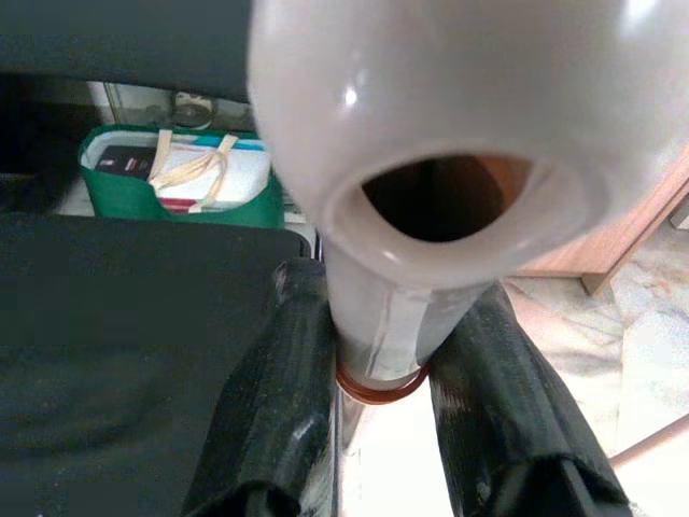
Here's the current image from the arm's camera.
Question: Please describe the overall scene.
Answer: A glossy, pale object with a rounded body and an opening is held between two dark gripper fingers in the foreground. A black surface occupies the left side, with an open green bag holding various items behind it. On the right, there is a wooden piece of furniture above a pale, marble-patterned floor.

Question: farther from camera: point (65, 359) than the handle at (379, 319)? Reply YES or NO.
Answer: YES

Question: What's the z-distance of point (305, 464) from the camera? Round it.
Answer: Roughly 0.06 m.

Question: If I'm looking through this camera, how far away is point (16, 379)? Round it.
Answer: That's 0.37 m.

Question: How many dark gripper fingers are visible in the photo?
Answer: Two gripper fingers.

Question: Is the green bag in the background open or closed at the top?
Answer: The green bag is open at the top, with its contents visible.

